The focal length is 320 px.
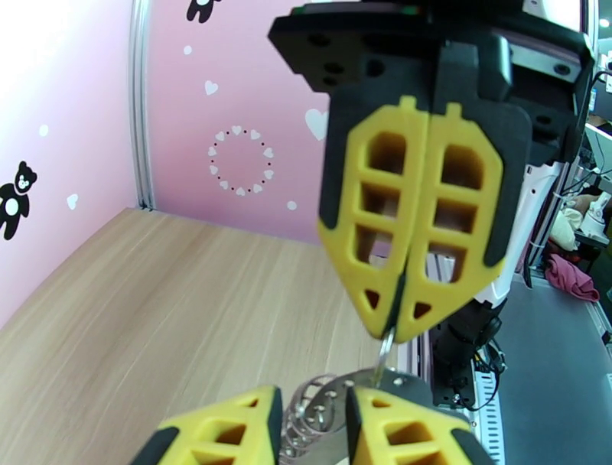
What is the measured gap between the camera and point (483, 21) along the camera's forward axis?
0.066 m

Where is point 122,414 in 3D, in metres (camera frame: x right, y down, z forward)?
(-0.250, 0.230, 0.309)

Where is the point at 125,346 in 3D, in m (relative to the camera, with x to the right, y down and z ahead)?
(-0.286, 0.164, 0.403)

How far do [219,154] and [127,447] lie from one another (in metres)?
0.633

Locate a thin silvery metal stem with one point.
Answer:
(382, 358)

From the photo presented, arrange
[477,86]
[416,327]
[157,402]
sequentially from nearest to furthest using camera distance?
[477,86] < [416,327] < [157,402]

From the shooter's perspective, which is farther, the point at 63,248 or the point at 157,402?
the point at 63,248

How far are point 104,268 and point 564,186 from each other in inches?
39.62

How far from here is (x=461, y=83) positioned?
65mm

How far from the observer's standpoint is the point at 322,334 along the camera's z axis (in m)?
0.480

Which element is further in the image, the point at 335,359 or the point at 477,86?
the point at 335,359

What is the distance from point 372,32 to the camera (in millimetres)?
73

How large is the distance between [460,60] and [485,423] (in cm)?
45.9

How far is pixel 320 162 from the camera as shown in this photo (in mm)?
670

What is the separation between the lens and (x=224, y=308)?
504mm

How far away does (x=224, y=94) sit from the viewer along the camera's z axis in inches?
25.15

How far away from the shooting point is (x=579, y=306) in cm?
56.4

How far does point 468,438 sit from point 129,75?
0.886m
